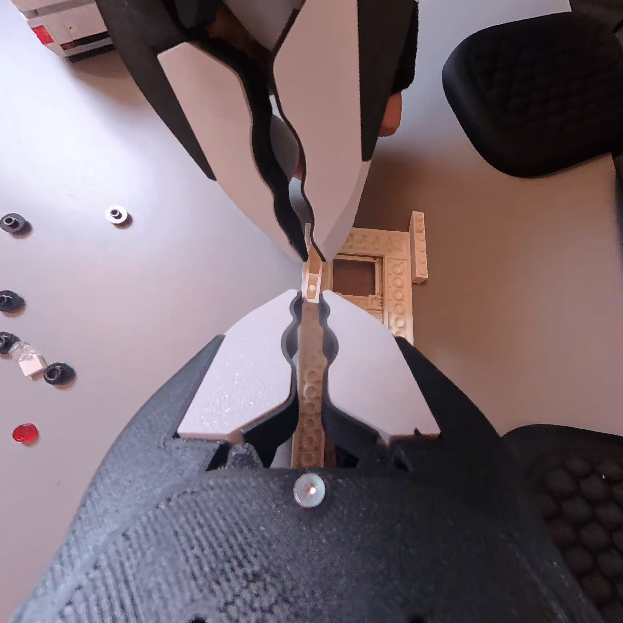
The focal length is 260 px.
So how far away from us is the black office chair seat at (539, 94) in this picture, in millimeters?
The camera is 199 mm from the black office chair seat at (539, 94).

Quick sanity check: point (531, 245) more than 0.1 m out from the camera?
yes

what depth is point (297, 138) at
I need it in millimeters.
92 mm from the camera.

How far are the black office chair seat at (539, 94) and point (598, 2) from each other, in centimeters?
approx 261.1 cm

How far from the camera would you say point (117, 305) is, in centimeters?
14.2 cm from the camera.

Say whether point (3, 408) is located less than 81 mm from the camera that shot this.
no

